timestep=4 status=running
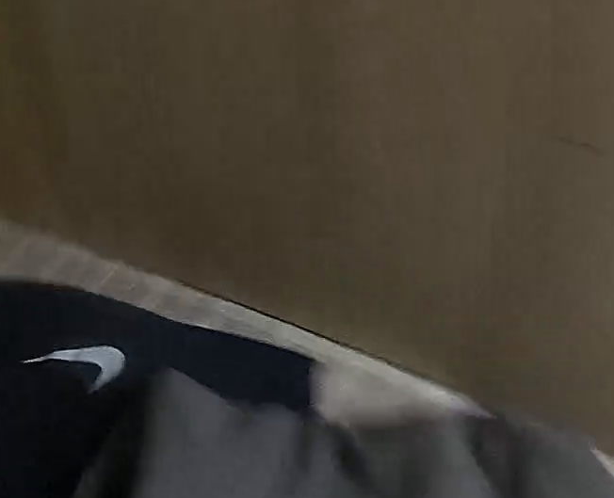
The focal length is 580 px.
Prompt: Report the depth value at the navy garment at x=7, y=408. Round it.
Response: I'd estimate 28 cm.

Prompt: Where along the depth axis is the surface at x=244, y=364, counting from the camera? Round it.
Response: Estimated at 29 cm.

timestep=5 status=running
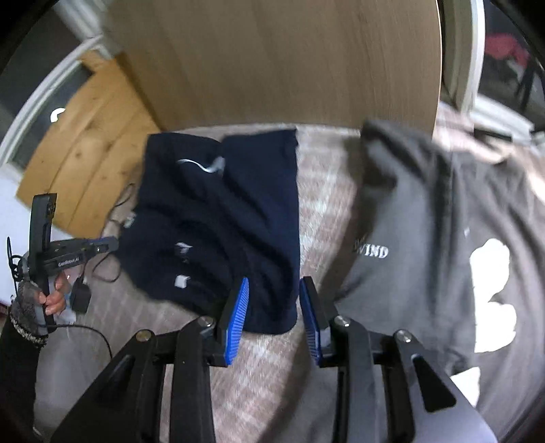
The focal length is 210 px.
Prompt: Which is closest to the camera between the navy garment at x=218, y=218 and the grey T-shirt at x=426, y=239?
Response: It looks like the grey T-shirt is nearer.

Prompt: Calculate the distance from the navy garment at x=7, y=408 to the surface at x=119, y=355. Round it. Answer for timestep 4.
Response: ~7 cm

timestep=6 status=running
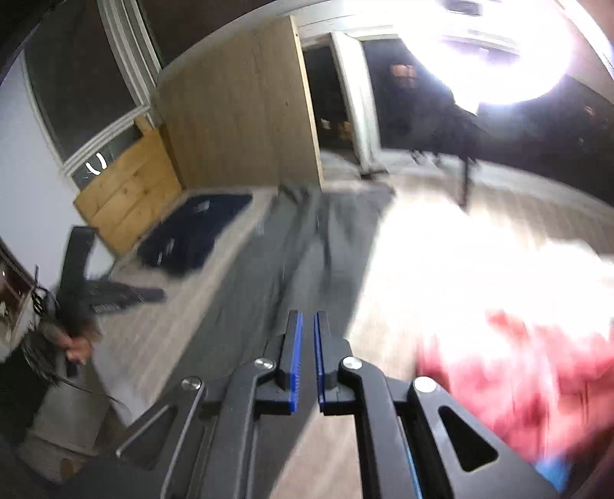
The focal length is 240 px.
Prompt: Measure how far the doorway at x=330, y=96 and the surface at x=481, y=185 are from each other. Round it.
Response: About 41 cm.

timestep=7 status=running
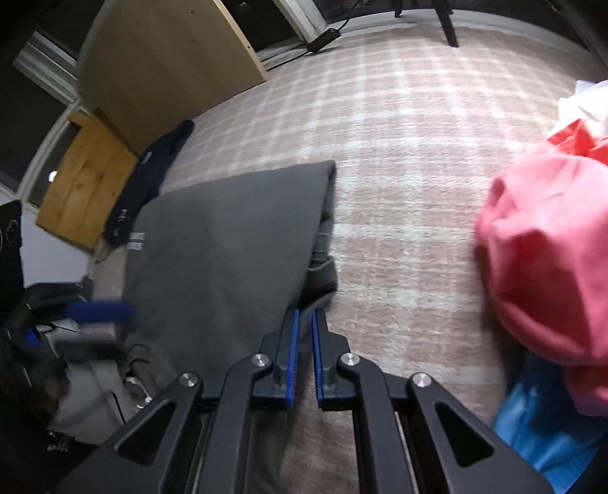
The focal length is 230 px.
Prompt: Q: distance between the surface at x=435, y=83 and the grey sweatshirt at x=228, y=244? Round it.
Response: The distance is about 22 cm.

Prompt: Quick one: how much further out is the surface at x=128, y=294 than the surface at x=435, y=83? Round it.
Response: 5 cm, approximately.

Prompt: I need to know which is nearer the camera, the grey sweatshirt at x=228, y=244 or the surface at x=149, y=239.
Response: That's the grey sweatshirt at x=228, y=244.

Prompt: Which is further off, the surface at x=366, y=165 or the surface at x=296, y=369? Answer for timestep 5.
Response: It would be the surface at x=366, y=165.

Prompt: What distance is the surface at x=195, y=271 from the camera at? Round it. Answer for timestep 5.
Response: 20 cm or so.

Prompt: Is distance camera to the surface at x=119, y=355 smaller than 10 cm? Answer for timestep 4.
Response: No

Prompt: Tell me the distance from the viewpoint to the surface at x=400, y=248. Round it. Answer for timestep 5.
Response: It's 16 cm away.

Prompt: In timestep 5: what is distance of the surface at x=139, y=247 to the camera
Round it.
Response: Roughly 23 cm.

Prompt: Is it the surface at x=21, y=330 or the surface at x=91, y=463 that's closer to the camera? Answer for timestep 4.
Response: That would be the surface at x=91, y=463.

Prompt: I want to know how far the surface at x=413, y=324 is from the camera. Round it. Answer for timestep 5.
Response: Approximately 13 cm.

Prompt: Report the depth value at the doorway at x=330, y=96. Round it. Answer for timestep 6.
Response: Looks like 46 cm.

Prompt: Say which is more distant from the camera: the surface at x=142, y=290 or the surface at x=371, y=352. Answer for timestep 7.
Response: The surface at x=142, y=290 is further away.

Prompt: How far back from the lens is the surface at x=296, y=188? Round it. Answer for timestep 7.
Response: The camera is 15 cm from the surface at x=296, y=188.

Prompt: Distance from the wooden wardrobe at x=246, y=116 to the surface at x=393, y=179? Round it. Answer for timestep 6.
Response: Roughly 38 cm in a straight line.

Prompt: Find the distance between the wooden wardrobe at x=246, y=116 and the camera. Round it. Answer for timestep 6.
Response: 47 cm, roughly.

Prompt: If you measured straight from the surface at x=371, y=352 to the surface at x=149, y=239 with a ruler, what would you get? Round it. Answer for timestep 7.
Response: ~21 cm

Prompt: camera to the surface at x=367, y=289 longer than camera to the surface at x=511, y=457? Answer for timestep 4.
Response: Yes

